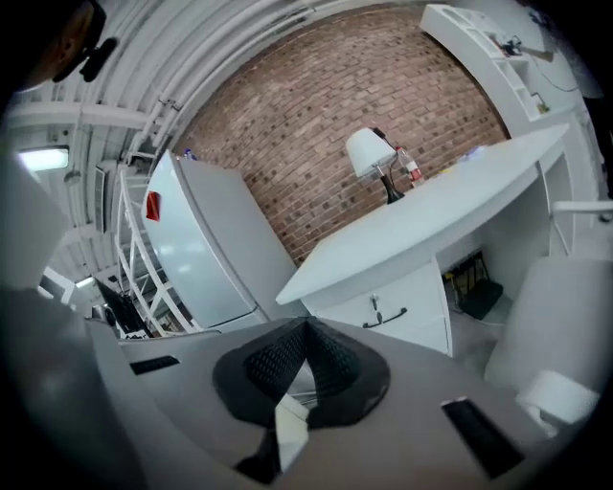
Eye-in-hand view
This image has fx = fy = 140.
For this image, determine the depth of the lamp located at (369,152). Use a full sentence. Seen from the camera, the lamp located at (369,152) lies at a depth of 51.2cm.
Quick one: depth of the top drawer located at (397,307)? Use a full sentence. From the viewpoint of this photo, the top drawer located at (397,307) is 29.2cm away.
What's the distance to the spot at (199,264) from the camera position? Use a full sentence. The spot at (199,264) is at a depth of 51.6cm.
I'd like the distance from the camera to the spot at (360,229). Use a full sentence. Relative to the camera, the spot at (360,229) sits at a depth of 50.8cm.
